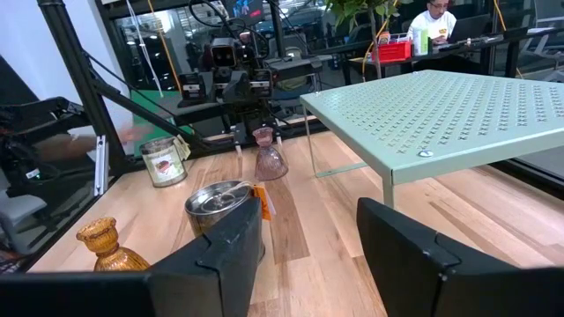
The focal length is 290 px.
camera range to the surface at (467, 62): 2.310 metres
the surface at (455, 45) depth (from camera): 2.101 metres
depth at the surface at (426, 99): 0.327 metres
est. distance the surface at (455, 45) to the surface at (467, 62): 0.312 metres
the surface at (204, 143) camera depth: 0.745 metres
distance from the surface at (171, 224) to the surface at (204, 143): 0.316 metres
distance camera to the surface at (526, 246): 0.297 metres
